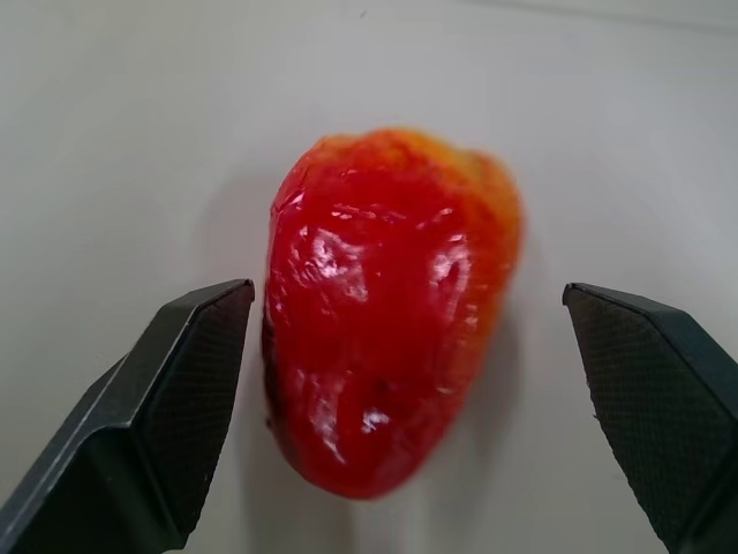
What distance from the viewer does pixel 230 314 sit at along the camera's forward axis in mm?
81

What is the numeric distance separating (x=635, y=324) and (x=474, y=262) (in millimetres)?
29

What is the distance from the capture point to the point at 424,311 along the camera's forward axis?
0.277ft

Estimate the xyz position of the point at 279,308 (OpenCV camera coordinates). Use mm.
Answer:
(-15, 6, 84)

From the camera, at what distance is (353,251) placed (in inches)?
3.22

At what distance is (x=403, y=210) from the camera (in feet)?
0.277

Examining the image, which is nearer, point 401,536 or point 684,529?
point 684,529

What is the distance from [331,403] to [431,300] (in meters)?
0.026

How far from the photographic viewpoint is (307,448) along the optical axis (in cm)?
8.0

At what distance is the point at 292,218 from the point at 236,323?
22mm

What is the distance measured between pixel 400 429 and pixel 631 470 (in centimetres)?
3.9

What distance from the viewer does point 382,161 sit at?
9.0 cm

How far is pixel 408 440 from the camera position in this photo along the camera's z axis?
8.2cm

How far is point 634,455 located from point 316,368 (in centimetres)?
5.6

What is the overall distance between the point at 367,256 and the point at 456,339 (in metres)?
0.024

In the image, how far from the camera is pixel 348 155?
0.301 feet

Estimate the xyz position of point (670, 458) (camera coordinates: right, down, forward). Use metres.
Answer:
(0.046, 0.027, 0.068)

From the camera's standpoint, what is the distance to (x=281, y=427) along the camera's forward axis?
80 millimetres

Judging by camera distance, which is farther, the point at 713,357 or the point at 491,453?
the point at 491,453

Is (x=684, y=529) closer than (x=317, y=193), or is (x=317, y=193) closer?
(x=684, y=529)

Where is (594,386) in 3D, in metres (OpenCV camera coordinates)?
(0.045, 0.021, 0.088)
